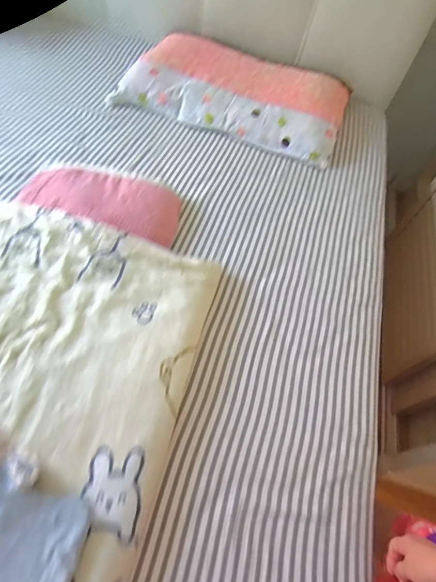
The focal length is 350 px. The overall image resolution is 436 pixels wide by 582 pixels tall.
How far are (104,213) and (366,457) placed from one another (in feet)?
2.445

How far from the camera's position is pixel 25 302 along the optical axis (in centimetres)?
68.8

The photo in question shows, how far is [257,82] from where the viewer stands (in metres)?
1.166

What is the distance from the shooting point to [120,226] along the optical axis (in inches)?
31.41

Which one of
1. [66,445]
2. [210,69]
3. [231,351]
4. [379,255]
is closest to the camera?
[66,445]

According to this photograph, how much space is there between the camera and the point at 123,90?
1130 millimetres

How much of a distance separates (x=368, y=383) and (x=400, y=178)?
141.3 centimetres

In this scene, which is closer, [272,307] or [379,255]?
[272,307]

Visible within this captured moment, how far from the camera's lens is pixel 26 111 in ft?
3.565

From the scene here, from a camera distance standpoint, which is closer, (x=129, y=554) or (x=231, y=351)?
(x=129, y=554)

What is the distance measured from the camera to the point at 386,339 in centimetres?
133.4

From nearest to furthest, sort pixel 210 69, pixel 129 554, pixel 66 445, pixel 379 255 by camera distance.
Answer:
pixel 129 554 → pixel 66 445 → pixel 379 255 → pixel 210 69

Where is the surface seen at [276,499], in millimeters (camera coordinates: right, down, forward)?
(99, 353, 597)

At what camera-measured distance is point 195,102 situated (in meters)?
1.113

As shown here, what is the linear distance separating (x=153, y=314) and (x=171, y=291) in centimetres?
6.2

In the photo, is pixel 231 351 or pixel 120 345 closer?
pixel 120 345

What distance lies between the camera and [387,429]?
116.3cm

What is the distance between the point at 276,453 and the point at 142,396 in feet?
0.858

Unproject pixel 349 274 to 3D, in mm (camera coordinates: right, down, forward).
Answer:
(333, -42, 887)

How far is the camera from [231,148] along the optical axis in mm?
1148

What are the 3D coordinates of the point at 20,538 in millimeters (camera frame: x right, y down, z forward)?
(-273, 341, 486)

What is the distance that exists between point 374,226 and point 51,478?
37.25 inches

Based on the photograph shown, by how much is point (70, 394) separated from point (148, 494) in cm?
20.9
